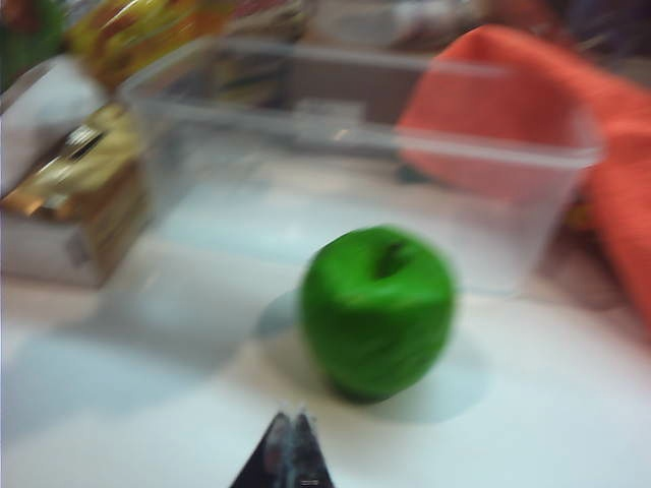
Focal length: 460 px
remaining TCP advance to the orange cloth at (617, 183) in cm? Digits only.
19.5
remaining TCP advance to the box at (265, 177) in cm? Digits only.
21.3
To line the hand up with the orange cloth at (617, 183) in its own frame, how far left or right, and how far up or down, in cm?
right 17.5 and down 3.2
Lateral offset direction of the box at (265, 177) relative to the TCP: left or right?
left
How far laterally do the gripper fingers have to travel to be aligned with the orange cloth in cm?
right 17.5
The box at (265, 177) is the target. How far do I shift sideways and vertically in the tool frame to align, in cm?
left 3.8 and down 3.8
